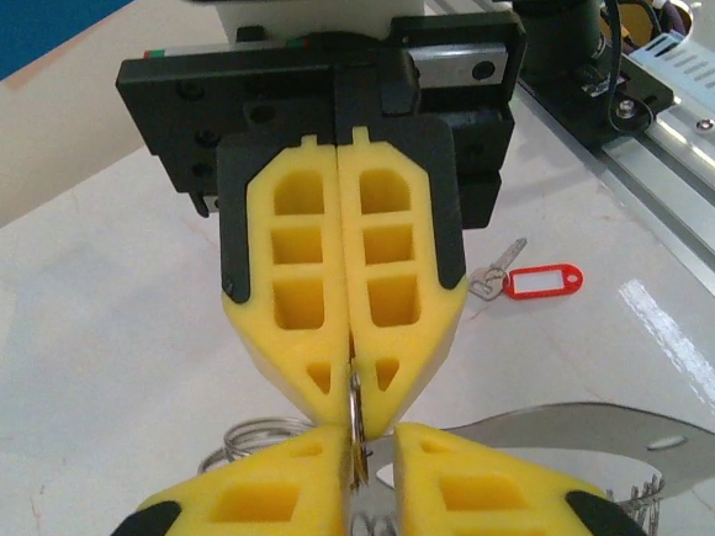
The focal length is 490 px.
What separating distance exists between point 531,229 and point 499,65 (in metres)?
0.224

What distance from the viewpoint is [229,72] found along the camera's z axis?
0.113m

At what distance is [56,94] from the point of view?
24.06 inches

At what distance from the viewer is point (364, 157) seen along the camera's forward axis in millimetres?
105

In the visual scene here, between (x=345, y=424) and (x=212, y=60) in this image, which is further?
(x=212, y=60)

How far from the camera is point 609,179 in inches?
13.09

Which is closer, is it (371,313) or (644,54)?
(371,313)

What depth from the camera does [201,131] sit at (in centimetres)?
12.8

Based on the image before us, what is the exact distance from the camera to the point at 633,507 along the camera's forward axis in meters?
0.223

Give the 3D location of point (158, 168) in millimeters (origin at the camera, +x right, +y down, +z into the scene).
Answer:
(-236, -119, 576)

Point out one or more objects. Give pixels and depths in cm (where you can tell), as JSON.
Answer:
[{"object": "flat metal plate", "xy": [608, 430]}, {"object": "red tag", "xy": [544, 281], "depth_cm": 30.7}]

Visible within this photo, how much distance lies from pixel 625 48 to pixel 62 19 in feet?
1.962

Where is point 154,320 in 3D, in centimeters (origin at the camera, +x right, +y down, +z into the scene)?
(-18.0, 4.7, 43.0)

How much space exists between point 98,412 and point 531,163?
39.8cm

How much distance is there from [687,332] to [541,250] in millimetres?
96

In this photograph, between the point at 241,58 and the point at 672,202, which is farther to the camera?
the point at 672,202

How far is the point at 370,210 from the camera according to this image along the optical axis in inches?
4.33

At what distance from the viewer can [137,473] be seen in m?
0.348
